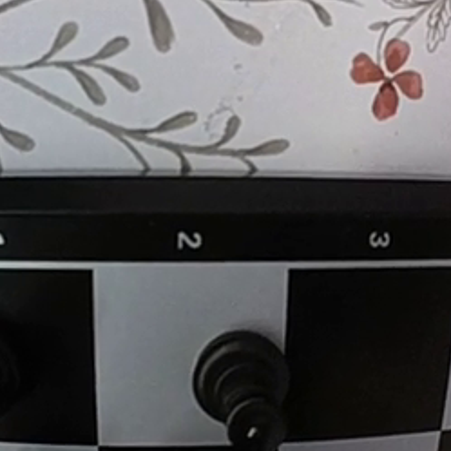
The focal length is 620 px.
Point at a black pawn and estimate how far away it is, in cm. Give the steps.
Location: (241, 368)
Edge pixels: (196, 393), (285, 393)
Apparent size = 285 − 196 = 89 px
True size ≈ 1.4 cm
Depth = focal length × true size / apparent size = 620 × 1.4 / 89 = 9.8 cm
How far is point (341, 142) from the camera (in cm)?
11.2
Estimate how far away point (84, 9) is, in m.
0.108
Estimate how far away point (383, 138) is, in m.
0.112
